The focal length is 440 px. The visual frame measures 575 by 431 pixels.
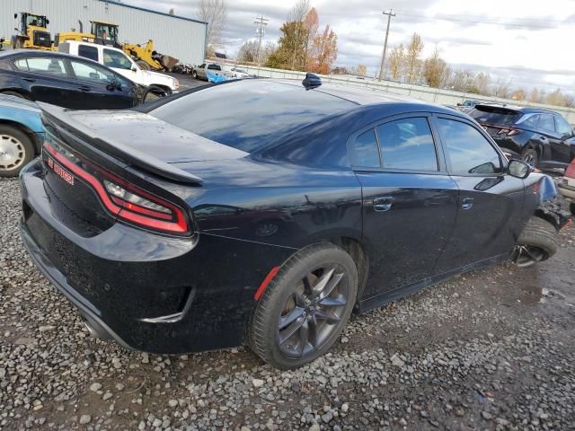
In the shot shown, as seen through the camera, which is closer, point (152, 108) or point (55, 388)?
point (55, 388)

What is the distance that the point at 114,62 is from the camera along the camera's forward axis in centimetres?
1466

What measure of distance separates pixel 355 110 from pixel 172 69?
37986 mm

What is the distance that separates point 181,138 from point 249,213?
2.43ft

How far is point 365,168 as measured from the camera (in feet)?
8.29

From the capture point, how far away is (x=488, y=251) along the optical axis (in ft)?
12.1

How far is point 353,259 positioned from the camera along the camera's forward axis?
8.70ft

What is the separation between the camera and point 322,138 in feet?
7.93

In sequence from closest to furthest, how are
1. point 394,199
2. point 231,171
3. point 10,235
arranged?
point 231,171 → point 394,199 → point 10,235

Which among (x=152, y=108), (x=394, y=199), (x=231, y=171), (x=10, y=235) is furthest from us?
(x=10, y=235)

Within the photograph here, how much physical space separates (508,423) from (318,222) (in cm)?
149

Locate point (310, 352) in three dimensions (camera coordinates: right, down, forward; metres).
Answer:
(0.13, 0.79, 2.52)

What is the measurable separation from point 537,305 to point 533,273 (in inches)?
31.6

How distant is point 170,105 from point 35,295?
156 cm

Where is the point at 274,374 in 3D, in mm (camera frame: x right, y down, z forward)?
(-73, 895, 2445)

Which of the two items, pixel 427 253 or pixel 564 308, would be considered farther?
pixel 564 308

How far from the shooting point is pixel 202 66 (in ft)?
119

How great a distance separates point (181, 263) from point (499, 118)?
956 centimetres

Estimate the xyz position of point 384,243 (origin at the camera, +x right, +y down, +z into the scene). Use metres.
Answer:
(0.59, 0.17, 2.66)

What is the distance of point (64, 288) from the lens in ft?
6.93

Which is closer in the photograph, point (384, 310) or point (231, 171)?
point (231, 171)

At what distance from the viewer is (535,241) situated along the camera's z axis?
4172mm

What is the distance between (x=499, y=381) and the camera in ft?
8.72
